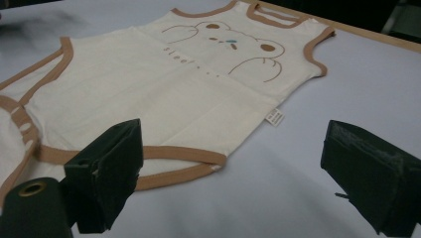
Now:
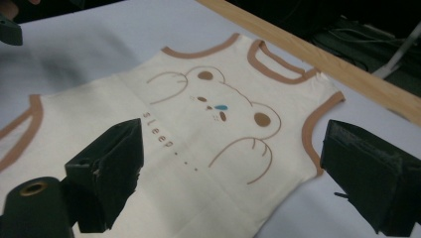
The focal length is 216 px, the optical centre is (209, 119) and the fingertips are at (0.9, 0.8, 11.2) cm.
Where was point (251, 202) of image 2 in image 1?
[270, 91]
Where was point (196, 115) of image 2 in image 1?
[210, 47]
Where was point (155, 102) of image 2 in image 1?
[172, 42]
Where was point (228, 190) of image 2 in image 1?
[249, 85]
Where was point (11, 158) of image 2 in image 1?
[49, 79]
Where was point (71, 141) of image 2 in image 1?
[103, 66]
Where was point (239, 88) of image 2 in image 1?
[244, 32]
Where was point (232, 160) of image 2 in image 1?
[248, 69]
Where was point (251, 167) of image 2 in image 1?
[265, 72]
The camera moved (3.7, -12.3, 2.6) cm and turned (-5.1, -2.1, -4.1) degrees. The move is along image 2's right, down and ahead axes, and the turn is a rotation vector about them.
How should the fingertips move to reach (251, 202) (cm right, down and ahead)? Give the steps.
Match in image 1: (270, 91)
Lens distortion: small
With the camera's turn undone = (270, 91) rotated by (5.1, 2.1, 4.1) degrees = (282, 76)
Disparity in y = 76 − 202 = -126 px
Pixels from centre = 76 − 119 = -43 px
Depth = (focal length × move down − pixels from centre × move ahead) ÷ disparity = (216 × (-12.3) − (-43) × 2.6) ÷ (-126) = (-2656.8 − (-111.8)) ÷ (-126) = -2545 ÷ (-126) = 20.2 cm
Right of the camera = (x − centre x) × depth ÷ focal length = (251 − 209) × 20.2 ÷ 216 = 3.9 cm
Down from the camera = (y − centre y) × depth ÷ focal length = (202 − 119) × 20.2 ÷ 216 = 7.8 cm
From the fingertips = (right, down, depth) − fingertips = (3.9, 7.8, 20.2) − (0.9, 0.8, 11.2) = (3.0, 7.0, 9.0) cm
Is that point where the fingertips would close? no
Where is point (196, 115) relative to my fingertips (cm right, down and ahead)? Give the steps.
Match in image 1: (210, 47)
Lens distortion: small
With the camera's turn undone = (210, 47) rotated by (5.1, 2.1, 4.1) degrees = (224, 25)
Disparity in y = 25 − 115 = -90 px
Pixels from centre = 25 − 119 = -94 px
Depth = (focal length × move down − pixels from centre × move ahead) ÷ disparity = (216 × (-12.3) − (-94) × 2.6) ÷ (-90) = (-2656.8 − (-244.4)) ÷ (-90) = -2412.4 ÷ (-90) = 26.8 cm
Right of the camera = (x − centre x) × depth ÷ focal length = (196 − 209) × 26.8 ÷ 216 = -1.6 cm
Down from the camera = (y − centre y) × depth ÷ focal length = (115 − 119) × 26.8 ÷ 216 = -0.5 cm
From the fingertips = (right, down, depth) − fingertips = (-1.6, -0.5, 26.8) − (0.9, 0.8, 11.2) = (-2.5, -1.3, 15.6) cm
Is that point where the fingertips would close? no
